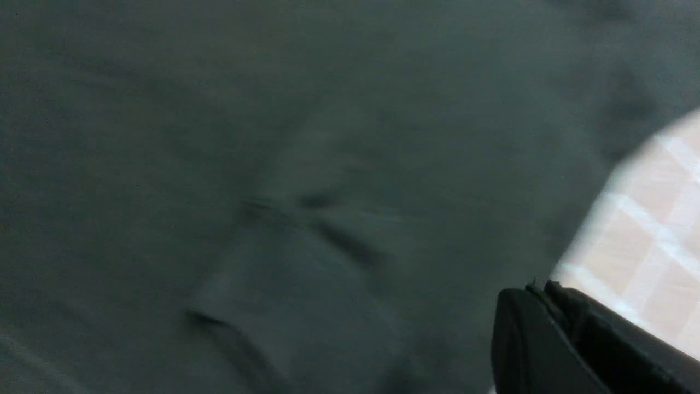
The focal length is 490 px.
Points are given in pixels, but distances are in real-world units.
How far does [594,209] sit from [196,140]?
20.6 cm

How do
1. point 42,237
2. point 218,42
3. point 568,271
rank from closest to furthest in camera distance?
point 42,237, point 218,42, point 568,271

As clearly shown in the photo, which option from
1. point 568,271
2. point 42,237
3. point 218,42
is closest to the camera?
point 42,237

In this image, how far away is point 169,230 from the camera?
212 mm

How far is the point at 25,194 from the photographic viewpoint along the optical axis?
0.656 ft

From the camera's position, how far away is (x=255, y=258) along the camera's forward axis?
0.219m

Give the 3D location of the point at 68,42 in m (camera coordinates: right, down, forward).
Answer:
(-0.120, -0.068, 0.210)

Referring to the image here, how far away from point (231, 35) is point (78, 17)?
6.3cm

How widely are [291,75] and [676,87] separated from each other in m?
0.224

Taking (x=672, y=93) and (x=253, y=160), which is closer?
(x=253, y=160)

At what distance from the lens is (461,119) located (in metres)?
0.252

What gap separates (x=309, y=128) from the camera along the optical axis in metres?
0.231

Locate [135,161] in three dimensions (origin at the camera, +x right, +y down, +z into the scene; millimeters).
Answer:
(-92, -18, 212)

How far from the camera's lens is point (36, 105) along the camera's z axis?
0.205 meters

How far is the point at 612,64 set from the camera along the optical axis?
279mm

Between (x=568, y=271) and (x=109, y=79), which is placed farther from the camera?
(x=568, y=271)

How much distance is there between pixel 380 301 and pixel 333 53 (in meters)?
0.121

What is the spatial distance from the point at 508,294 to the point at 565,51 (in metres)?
0.207

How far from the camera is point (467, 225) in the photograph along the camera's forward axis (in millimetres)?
245

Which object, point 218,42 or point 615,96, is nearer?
point 218,42

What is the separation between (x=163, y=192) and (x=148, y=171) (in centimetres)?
1.1

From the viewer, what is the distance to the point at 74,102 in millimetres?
208

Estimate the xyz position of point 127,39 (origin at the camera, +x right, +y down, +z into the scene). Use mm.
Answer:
(-98, -71, 216)
